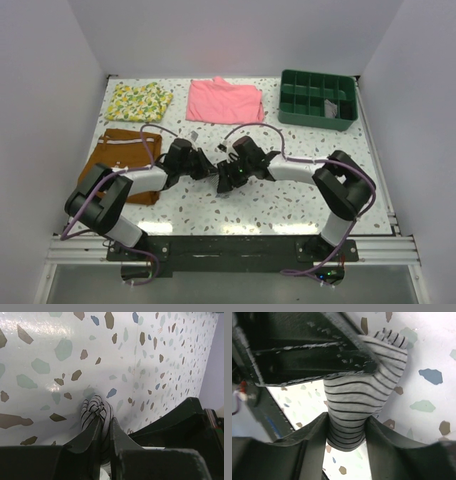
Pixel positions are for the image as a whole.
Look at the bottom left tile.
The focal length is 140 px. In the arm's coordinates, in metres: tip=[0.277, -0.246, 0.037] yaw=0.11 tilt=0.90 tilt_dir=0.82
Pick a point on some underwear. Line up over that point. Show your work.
Underwear: pixel (96, 411)
Spot straight below the gripper: (90, 411)
Gap right in the image: about -0.011 m (measured in the arm's xy plane; from this camera angle, the point appears right of the landing spot)
Gap up in the image: about 0.011 m
Image right, in the arm's axes = (cos(yaw), sin(yaw)) = (cos(0.11), sin(0.11)) = (0.994, 0.110)
Image up, in the arm's axes = (-sin(yaw), cos(yaw)) = (-0.110, 0.994)
Move = gap right * image right + gap up * image up = -0.011 * (0.994, 0.110) + 0.011 * (-0.110, 0.994) = (-0.012, 0.010) m
Target = tip + move = (0.277, -0.246) + (-0.012, 0.010) = (0.265, -0.236) m
Length of the move = sqrt((-0.012)^2 + 0.010^2) = 0.016 m
Lined up before the move (within 0.02 m)? 0.016 < 0.02, so yes
